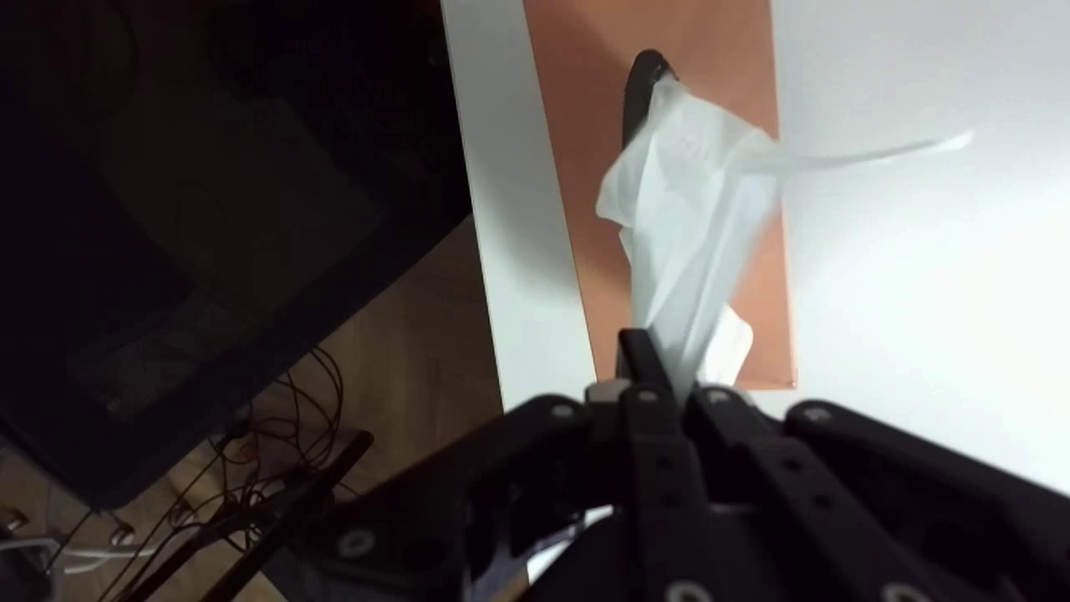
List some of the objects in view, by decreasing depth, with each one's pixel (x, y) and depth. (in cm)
- black monitor: [196, 196], 50.5 cm
- orange box: [584, 51], 30.5 cm

